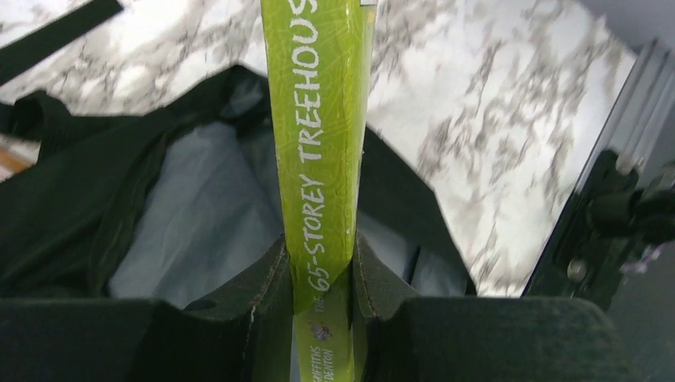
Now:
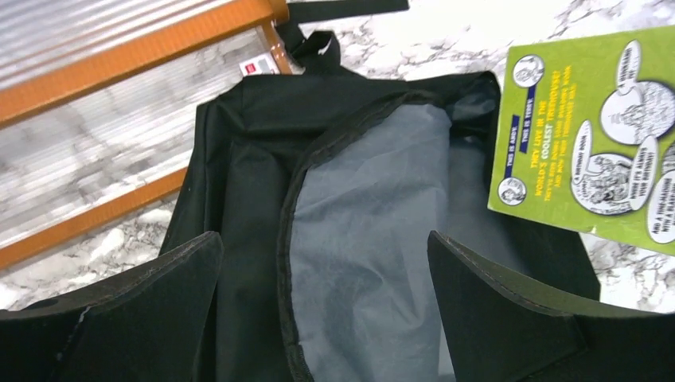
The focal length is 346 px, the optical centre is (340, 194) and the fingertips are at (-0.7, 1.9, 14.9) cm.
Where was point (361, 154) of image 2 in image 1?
[157, 225]
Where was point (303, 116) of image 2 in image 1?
[67, 217]
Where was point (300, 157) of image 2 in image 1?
[89, 268]
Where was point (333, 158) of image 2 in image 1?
[128, 251]
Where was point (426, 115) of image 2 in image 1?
[201, 141]
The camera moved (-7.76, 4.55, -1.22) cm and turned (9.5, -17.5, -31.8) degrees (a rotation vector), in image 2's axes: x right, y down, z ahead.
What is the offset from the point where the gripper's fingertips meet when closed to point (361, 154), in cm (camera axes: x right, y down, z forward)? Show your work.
Match in image 1: (157, 225)
Lens distortion: small
Corrected for the turn = (157, 225) rotated by (-9.5, 17.5, 31.8) degrees = (267, 210)
Parallax in x = 267 - 361 = -94 px
Pixels from centre = 267 - 340 = -73 px
Depth = (focal length × move right - pixels from centre × move ahead) / parallax = (346 × (-7.76) - (-73) × (-1.22)) / (-94) = (-2684.96 - 89.06) / (-94) = -2774.02 / (-94) = 29.5 cm
Right of the camera = (x - centre x) × depth / focal length = (361 - 340) × 29.5 / 346 = 1.8 cm
Down from the camera = (y - centre y) × depth / focal length = (154 - 194) × 29.5 / 346 = -3.4 cm
From the fingertips = (right, down, depth) - fingertips = (1.8, -3.4, 29.5) - (-0.7, 1.9, 14.9) = (2.5, -5.3, 14.6) cm
Between the fingers? no
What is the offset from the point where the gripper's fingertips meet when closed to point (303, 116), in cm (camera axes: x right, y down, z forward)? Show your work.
Match in image 1: (67, 217)
Lens distortion: small
Corrected for the turn = (67, 217) rotated by (-9.5, 17.5, 31.8) degrees = (215, 166)
Parallax in x = 215 - 303 = -88 px
Pixels from centre = 215 - 340 = -125 px
Depth = (focal length × move right - pixels from centre × move ahead) / parallax = (346 × (-7.76) - (-125) × (-1.22)) / (-88) = (-2684.96 - 152.5) / (-88) = -2837.46 / (-88) = 32.2 cm
Right of the camera = (x - centre x) × depth / focal length = (303 - 340) × 32.2 / 346 = -3.4 cm
Down from the camera = (y - centre y) × depth / focal length = (116 - 194) × 32.2 / 346 = -7.3 cm
From the fingertips = (right, down, depth) - fingertips = (-3.4, -7.3, 32.2) - (-0.7, 1.9, 14.9) = (-2.7, -9.2, 17.3) cm
Between the fingers? no
